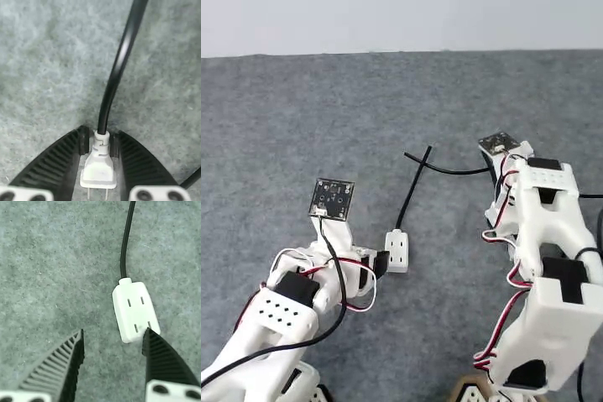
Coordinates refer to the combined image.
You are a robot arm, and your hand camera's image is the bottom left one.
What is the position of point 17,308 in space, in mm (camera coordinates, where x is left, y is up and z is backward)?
(71, -6, -164)

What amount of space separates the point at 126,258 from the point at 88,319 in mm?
72

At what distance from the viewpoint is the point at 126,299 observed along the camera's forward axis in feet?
0.53

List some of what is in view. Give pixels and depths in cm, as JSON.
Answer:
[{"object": "outlet socket", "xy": [135, 310], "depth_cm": 15.7}]

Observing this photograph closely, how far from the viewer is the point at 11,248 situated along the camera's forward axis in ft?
0.57

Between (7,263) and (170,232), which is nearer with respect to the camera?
(7,263)

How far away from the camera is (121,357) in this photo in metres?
0.17

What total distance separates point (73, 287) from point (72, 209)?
0.263ft

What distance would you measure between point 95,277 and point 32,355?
0.09 m

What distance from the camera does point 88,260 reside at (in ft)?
0.59

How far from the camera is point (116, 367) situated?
16.7 centimetres

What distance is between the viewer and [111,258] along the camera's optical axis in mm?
185

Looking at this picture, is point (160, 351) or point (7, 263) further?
point (7, 263)

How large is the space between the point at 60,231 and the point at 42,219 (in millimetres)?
20

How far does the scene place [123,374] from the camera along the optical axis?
16.6cm

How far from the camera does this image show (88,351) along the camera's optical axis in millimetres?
166

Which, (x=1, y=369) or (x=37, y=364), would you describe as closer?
(x=37, y=364)

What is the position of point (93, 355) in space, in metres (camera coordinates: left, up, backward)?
(0.006, -0.047, -0.166)
